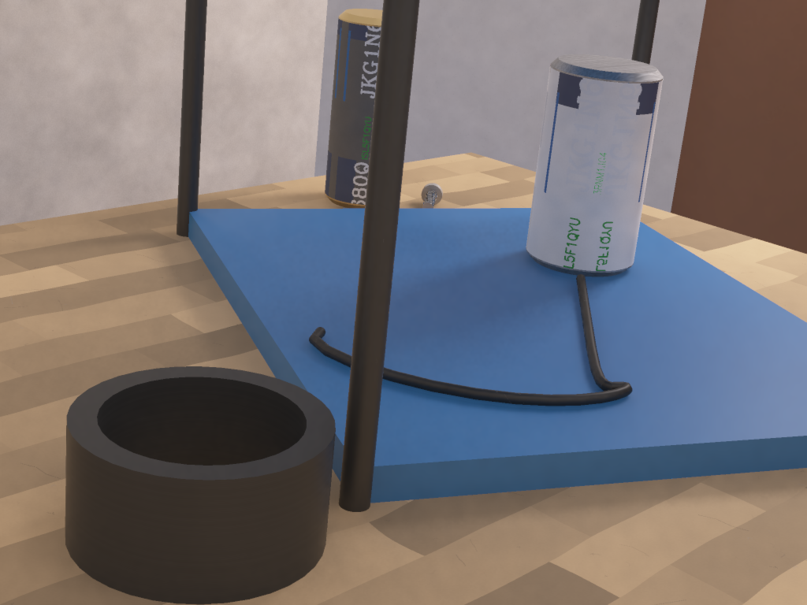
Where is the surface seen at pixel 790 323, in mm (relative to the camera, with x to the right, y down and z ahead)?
(217, 12, 757)

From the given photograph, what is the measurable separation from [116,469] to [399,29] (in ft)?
0.59

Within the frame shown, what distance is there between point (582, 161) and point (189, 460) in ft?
1.10

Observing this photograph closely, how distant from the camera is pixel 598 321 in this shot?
0.73 metres

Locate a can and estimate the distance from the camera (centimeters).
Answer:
[593, 164], 77.6 centimeters

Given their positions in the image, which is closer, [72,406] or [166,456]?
[72,406]

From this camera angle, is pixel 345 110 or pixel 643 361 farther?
pixel 345 110

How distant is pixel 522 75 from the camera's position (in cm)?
351.3

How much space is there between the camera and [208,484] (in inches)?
17.72

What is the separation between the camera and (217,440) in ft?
1.77

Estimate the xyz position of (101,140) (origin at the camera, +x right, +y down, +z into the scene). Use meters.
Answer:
(-0.251, -0.135, 1.123)

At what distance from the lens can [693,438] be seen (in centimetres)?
59.6

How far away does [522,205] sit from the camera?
1.01m

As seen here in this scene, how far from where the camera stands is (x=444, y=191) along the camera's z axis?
40.24 inches

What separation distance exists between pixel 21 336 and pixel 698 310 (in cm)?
36.8

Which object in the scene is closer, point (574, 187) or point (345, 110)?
point (574, 187)

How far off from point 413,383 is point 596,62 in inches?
10.57

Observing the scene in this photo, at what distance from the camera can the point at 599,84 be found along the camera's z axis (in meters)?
0.76
